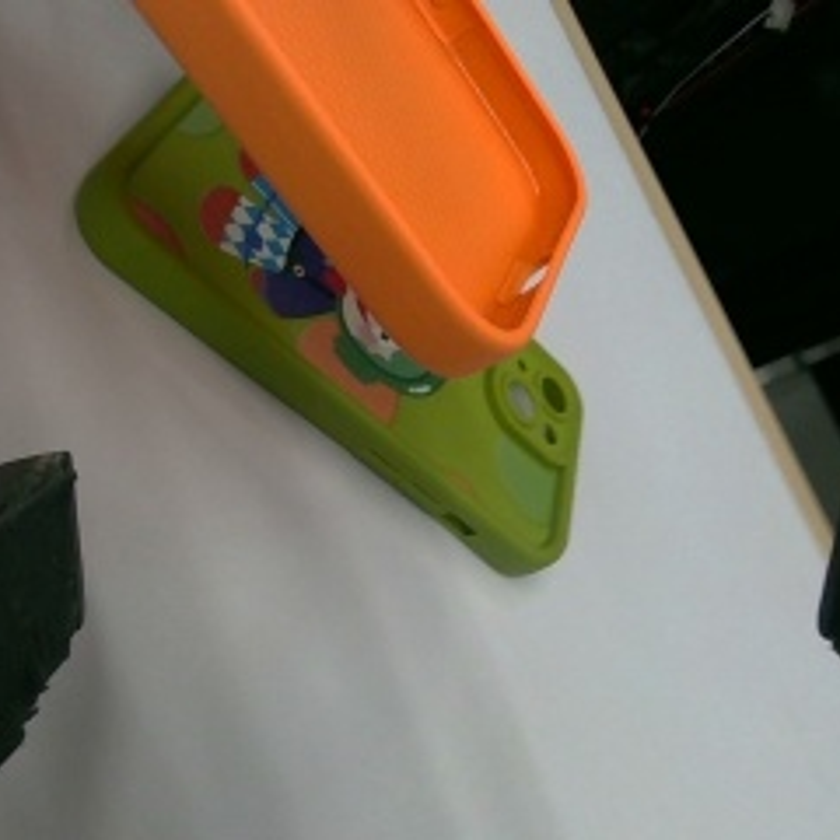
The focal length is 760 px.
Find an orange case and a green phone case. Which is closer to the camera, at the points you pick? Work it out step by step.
Orange case: at (372, 96), depth ~ 12.8 cm
Green phone case: at (470, 439), depth ~ 20.3 cm
Depths: 12.8 < 20.3
Closer: orange case
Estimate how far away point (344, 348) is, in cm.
18.3
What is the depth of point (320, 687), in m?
0.16
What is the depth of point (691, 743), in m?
0.24
